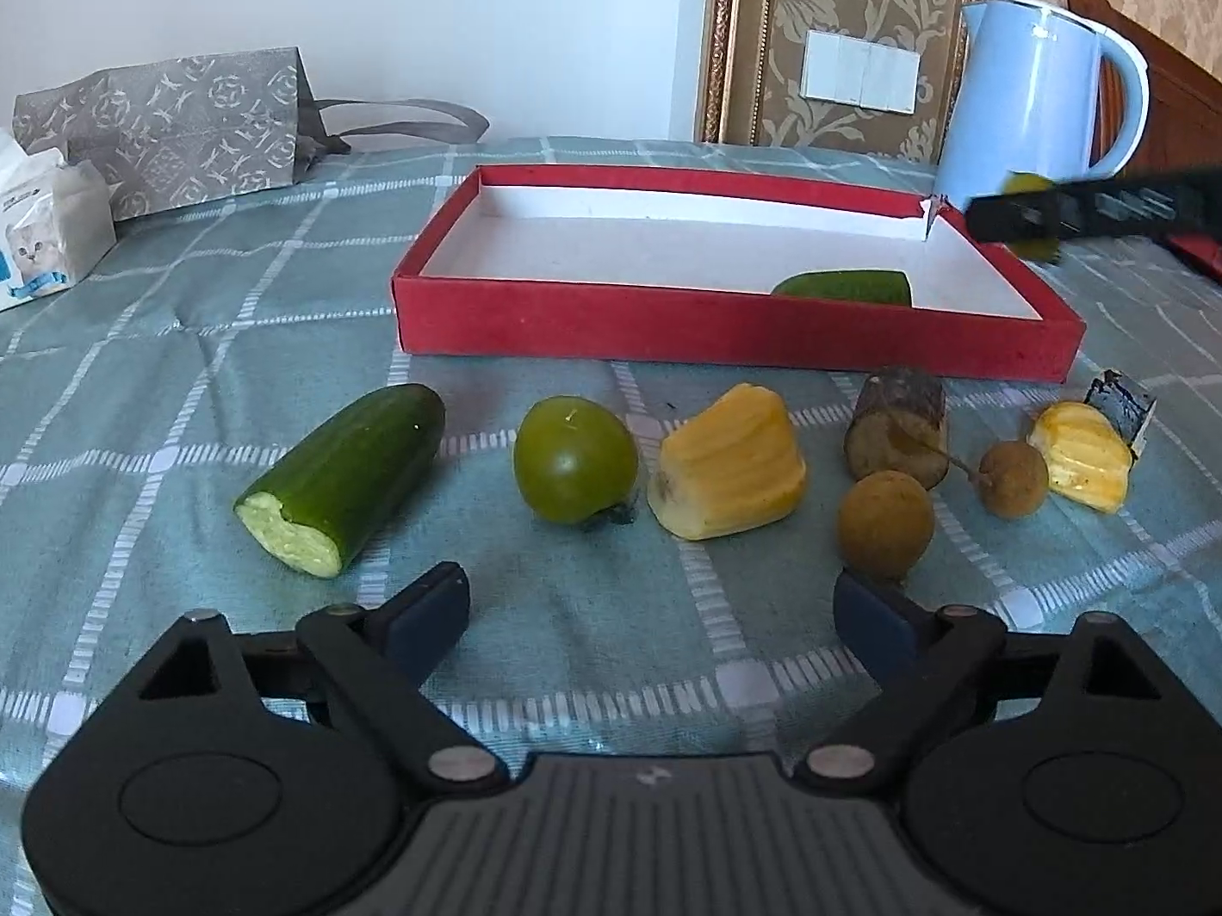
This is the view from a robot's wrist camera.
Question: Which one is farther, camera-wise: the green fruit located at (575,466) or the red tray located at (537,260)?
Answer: The red tray, I'd say.

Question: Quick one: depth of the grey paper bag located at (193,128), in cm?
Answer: Looks like 37.4 cm.

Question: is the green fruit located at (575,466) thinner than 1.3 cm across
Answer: no

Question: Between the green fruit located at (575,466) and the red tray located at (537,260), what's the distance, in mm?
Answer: Close to 194 mm.

